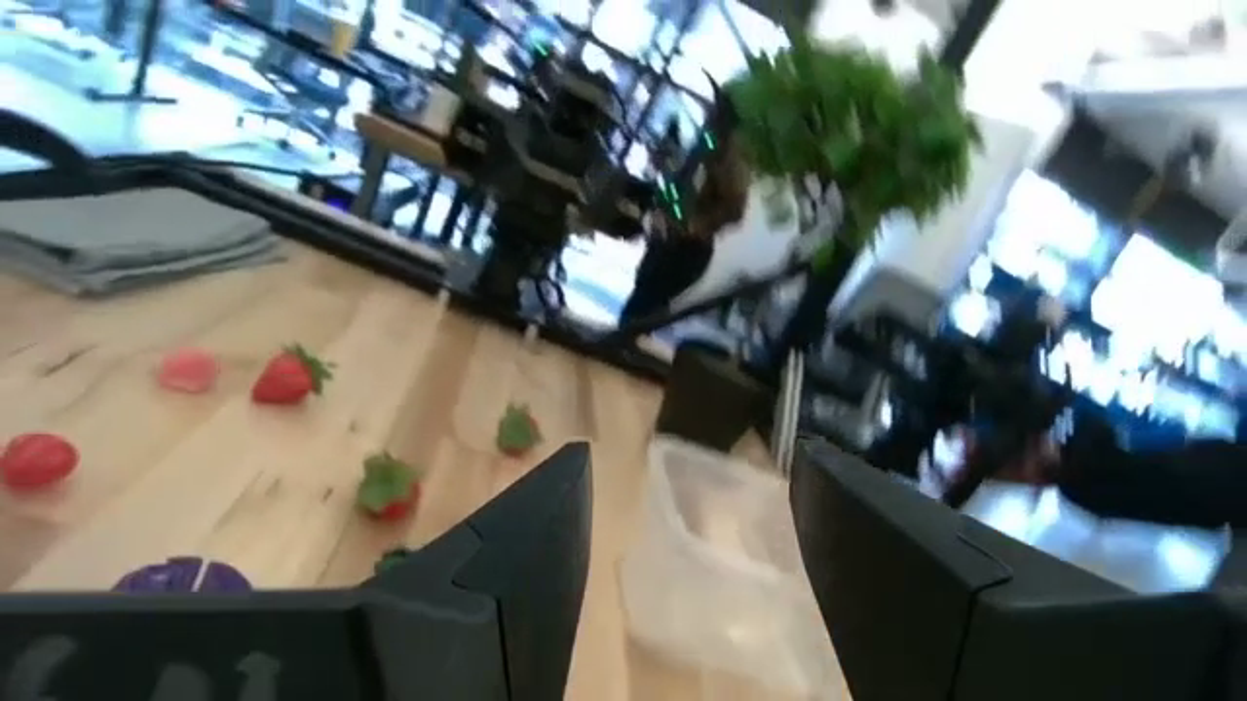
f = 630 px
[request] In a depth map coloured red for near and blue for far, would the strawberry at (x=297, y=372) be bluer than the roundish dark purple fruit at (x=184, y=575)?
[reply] yes
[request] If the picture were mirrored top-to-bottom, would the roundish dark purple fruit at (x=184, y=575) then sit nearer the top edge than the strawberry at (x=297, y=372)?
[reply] yes
